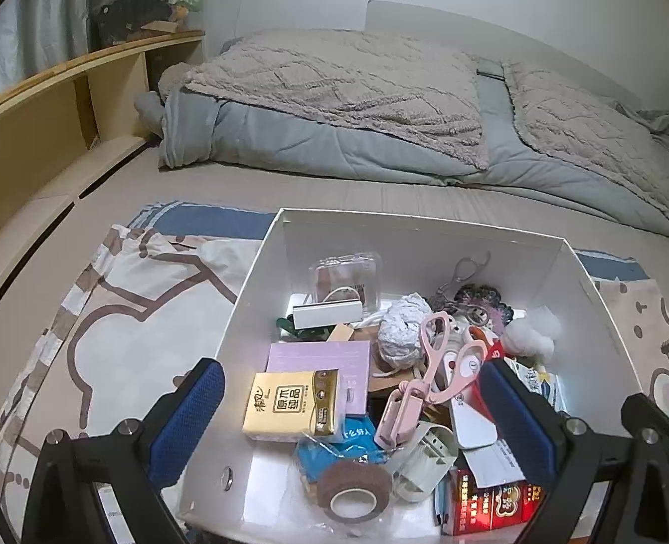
Between point (356,222) and the red packet at (493,506), which is at greater depth? Answer in a sentence.
My answer is point (356,222).
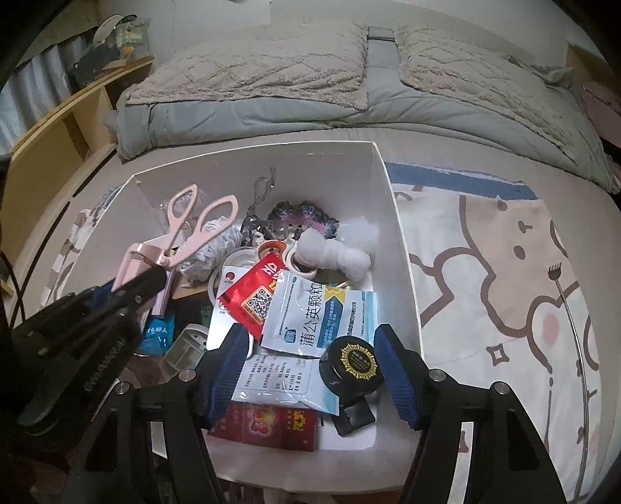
Between the white sachet at (318,310) and the patterned cloth at (505,271), which is at greater depth? Answer in a sentence.
My answer is the patterned cloth.
